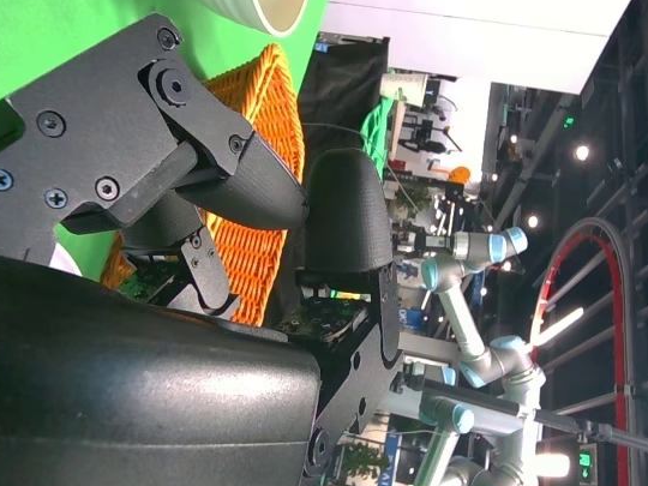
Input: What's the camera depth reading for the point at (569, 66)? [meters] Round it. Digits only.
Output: 2.4
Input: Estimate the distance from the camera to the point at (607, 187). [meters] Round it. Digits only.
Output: 4.5
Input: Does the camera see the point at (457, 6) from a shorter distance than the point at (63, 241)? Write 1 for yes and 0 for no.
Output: 0
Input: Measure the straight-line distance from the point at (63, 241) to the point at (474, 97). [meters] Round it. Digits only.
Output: 6.2
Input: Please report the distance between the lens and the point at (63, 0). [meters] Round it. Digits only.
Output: 0.3
